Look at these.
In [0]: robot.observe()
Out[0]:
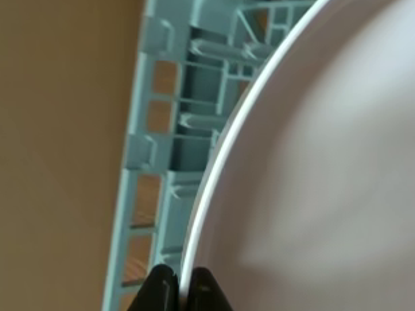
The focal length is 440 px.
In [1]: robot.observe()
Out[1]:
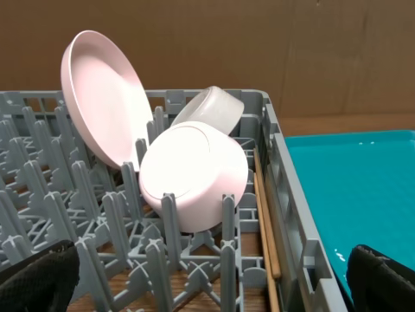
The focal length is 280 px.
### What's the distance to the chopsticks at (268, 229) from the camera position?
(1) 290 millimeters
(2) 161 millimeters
1

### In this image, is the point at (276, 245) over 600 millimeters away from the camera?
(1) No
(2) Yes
1

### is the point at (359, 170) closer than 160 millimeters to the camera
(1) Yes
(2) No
2

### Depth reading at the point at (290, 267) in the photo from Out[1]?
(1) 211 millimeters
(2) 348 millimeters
1

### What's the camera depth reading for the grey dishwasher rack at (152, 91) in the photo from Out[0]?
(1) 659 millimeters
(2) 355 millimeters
2

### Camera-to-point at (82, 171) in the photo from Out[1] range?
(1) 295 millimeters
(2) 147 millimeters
1

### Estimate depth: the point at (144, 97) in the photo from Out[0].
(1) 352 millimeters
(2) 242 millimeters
1

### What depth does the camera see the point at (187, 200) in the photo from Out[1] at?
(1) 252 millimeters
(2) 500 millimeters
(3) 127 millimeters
1

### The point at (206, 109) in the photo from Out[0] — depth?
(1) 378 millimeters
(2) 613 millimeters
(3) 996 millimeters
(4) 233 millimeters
1

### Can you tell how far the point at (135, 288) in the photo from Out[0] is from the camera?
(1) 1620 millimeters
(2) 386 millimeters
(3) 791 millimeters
2

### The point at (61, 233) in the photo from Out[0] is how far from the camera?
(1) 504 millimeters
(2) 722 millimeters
1

